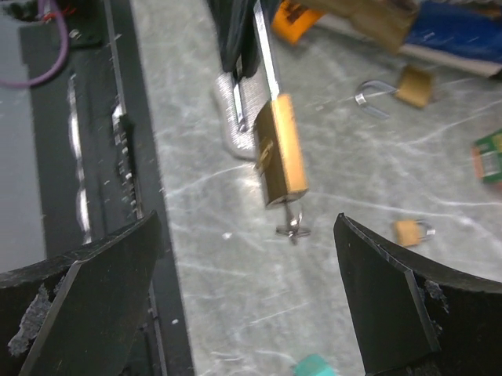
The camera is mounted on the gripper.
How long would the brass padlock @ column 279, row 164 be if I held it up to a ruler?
4.7 cm
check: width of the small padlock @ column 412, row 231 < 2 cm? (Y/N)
N
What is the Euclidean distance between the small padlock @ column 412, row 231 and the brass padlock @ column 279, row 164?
37.6 cm
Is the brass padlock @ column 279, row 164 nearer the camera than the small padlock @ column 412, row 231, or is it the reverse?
the brass padlock
